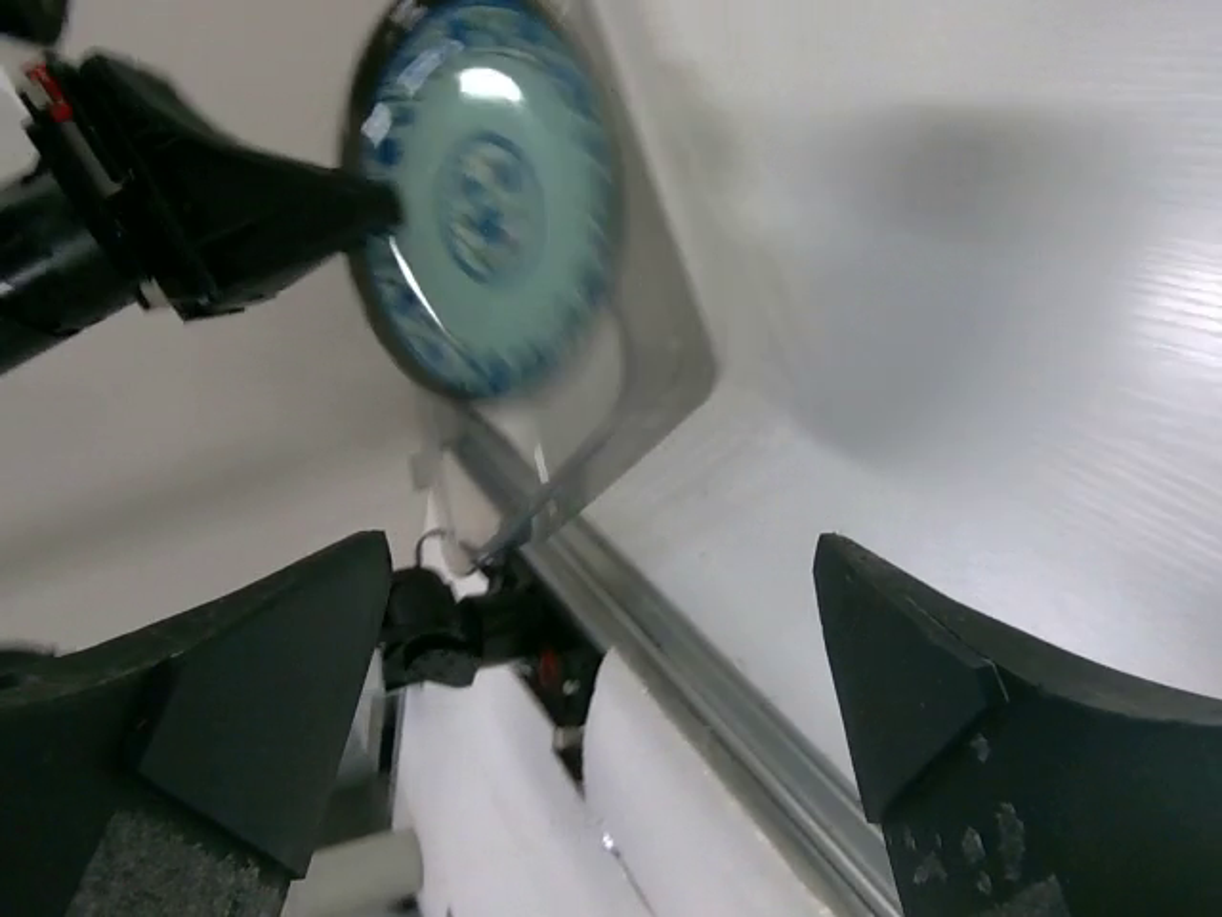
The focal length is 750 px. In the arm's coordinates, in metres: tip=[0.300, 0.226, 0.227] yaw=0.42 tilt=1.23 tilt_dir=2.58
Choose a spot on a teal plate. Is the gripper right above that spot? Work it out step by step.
Teal plate: at (478, 113)
Spot straight below the gripper: (1123, 518)
Error right in the picture ~ -0.141 m
Error up in the picture ~ 0.155 m
Picture right, in the arm's axes = (cos(yaw), sin(yaw)) = (cos(0.42), sin(0.42)) = (0.913, 0.408)
Picture up, in the arm's axes = (-sin(yaw), cos(yaw)) = (-0.408, 0.913)
Move = error right * picture right + error up * picture up = -0.141 * (0.913, 0.408) + 0.155 * (-0.408, 0.913) = (-0.192, 0.084) m
Target = tip + move = (0.300, 0.226) + (-0.192, 0.084) = (0.108, 0.310) m
Length of the move = sqrt((-0.192)**2 + 0.084**2) = 0.210 m
Lined up (within 0.02 m)? 0.210 >= 0.02, so no
